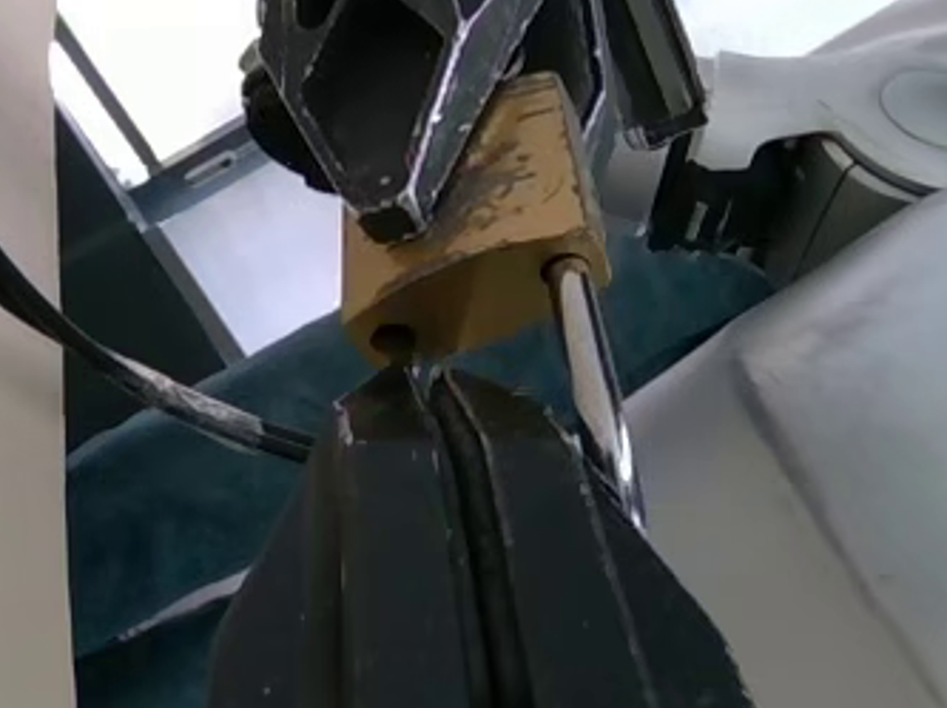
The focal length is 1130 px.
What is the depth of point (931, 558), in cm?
21.1
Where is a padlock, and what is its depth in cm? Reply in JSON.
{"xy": [459, 245], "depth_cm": 10.0}
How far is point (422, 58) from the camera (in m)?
0.101
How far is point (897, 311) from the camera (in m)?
0.254
